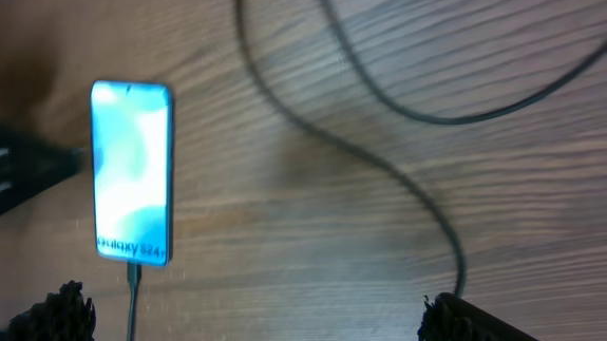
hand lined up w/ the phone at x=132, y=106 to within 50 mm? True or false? False.
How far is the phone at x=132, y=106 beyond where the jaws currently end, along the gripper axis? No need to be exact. Counting only the direction the gripper points, the phone at x=132, y=106 is ahead of the jaw tips by 210 mm.
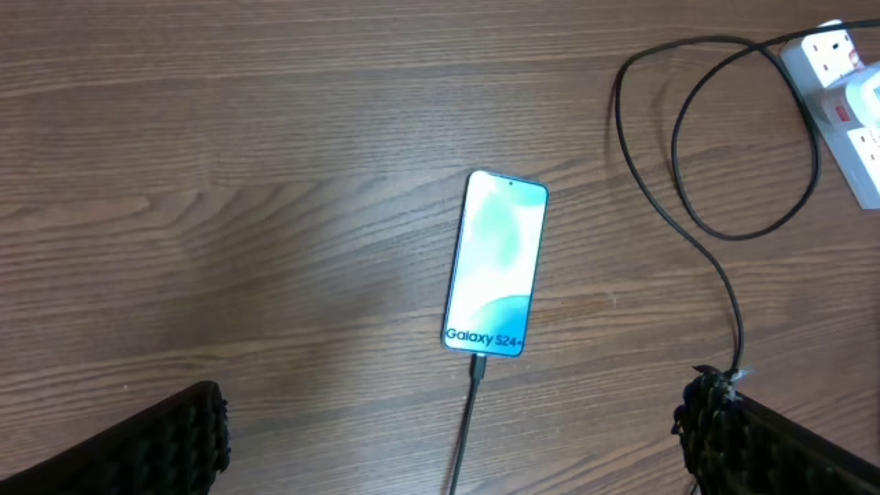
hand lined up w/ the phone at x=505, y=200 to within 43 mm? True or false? False.
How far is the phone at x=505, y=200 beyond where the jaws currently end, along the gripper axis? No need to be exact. Counting only the direction the gripper points, the phone at x=505, y=200 is ahead of the jaw tips by 306 mm.
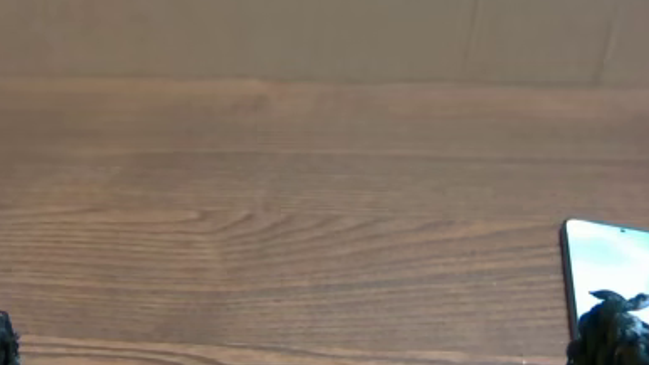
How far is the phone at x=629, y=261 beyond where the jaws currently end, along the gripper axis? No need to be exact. Counting only the direction the gripper points, the phone at x=629, y=261 is ahead of the jaw tips by 207 mm.
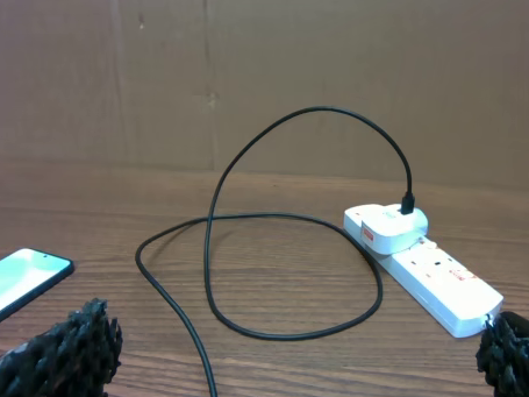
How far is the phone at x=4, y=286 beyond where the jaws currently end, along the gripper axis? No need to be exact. Counting only the direction the gripper points, the phone at x=4, y=286 is ahead of the jaw tips by 208 mm.
